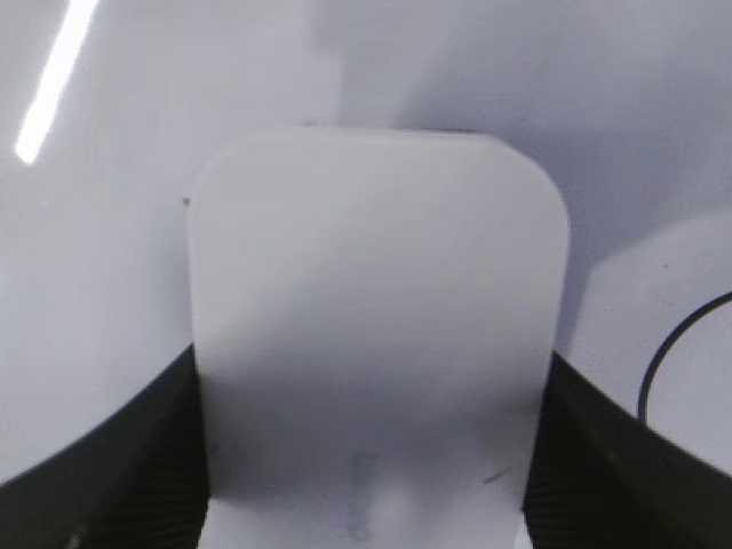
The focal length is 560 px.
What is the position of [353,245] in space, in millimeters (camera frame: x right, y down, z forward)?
(-2, -1, 88)

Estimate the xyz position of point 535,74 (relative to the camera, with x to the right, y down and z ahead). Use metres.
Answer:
(0.038, -0.041, 0.130)

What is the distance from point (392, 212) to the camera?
8.6cm

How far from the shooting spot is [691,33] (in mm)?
125

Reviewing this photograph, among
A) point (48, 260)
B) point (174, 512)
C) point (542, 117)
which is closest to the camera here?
point (174, 512)

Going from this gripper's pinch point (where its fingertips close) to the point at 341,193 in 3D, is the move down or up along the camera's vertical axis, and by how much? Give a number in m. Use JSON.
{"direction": "up", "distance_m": 0.034}

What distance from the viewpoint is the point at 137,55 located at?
0.450ft

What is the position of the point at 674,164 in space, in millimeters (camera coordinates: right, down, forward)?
(71, -21, 132)

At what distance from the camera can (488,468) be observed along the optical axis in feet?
0.32

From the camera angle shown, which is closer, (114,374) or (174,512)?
(174,512)

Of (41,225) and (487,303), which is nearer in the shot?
(487,303)

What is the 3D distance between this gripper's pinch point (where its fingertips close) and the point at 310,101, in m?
0.07

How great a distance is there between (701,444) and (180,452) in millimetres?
136

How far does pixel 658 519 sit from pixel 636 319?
0.09 meters

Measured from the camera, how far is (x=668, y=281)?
14.0 cm

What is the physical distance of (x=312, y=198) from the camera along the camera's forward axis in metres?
0.09

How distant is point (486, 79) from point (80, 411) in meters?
0.15

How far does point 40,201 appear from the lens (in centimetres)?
15.0

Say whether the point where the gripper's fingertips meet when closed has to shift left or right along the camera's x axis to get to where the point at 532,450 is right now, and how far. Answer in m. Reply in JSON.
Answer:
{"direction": "right", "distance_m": 0.030}

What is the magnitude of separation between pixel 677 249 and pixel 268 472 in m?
0.11

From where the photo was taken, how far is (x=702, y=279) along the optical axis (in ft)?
0.46

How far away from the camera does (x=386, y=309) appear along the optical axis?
0.09 meters

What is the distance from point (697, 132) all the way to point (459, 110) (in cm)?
5.4

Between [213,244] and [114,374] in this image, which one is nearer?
[213,244]

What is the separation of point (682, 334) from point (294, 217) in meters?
0.11

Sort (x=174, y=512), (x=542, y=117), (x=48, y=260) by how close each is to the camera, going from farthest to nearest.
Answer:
(x=48, y=260) → (x=542, y=117) → (x=174, y=512)

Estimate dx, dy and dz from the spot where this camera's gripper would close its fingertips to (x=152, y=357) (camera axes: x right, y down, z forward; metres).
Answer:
(-0.060, 0.004, 0.039)
